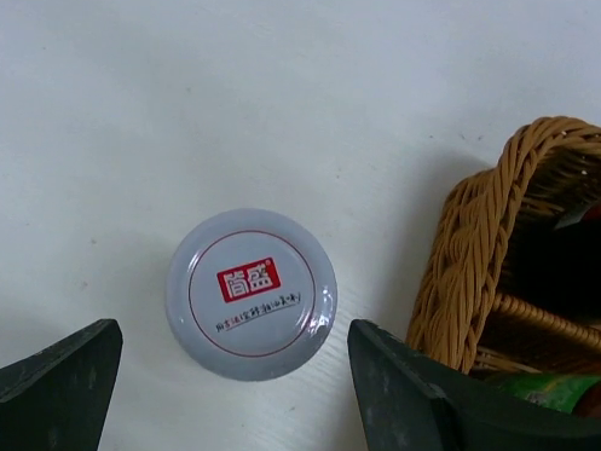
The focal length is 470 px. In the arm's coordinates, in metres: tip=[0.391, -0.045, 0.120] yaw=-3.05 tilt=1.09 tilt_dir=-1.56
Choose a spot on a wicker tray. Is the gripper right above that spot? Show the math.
Wicker tray: at (561, 163)
Where the gripper would land: (228, 334)
Gap right in the image ~ 0.178 m
Gap up in the image ~ 0.092 m
Image right, in the arm's axes = (cos(yaw), sin(yaw)) = (cos(-3.05), sin(-3.05)) = (-0.996, -0.091)
Image up, in the arm's axes = (-sin(yaw), cos(yaw)) = (0.091, -0.996)
Move = gap right * image right + gap up * image up = 0.178 * (-0.996, -0.091) + 0.092 * (0.091, -0.996) = (-0.169, -0.108) m
Goal = tip + move = (0.391, -0.045) + (-0.169, -0.108) = (0.222, -0.153) m
Length of the move = sqrt((-0.169)**2 + (-0.108)**2) = 0.201 m
Lined up (within 0.02 m)? 0.201 >= 0.02, so no
